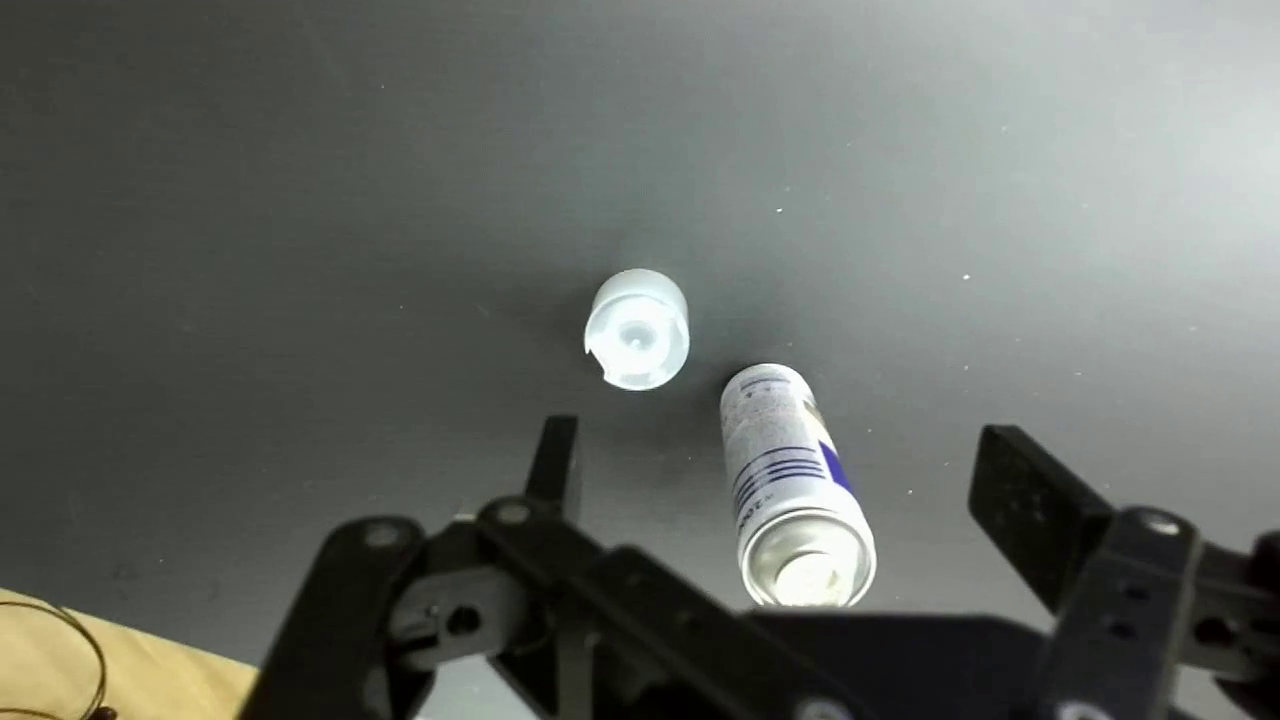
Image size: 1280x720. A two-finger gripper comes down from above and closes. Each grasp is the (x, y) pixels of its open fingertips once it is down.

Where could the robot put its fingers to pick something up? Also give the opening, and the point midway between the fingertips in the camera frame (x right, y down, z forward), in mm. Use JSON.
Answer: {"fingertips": [[641, 392], [644, 254]], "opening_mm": 88, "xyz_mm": [-1, -23, 443]}

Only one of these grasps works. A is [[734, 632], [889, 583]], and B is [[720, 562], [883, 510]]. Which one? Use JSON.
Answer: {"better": "B", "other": "misses"}

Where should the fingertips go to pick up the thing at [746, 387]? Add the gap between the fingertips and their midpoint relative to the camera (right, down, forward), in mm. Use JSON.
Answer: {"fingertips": [[711, 545], [893, 520]], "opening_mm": 83, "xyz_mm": [72, 78, 337]}

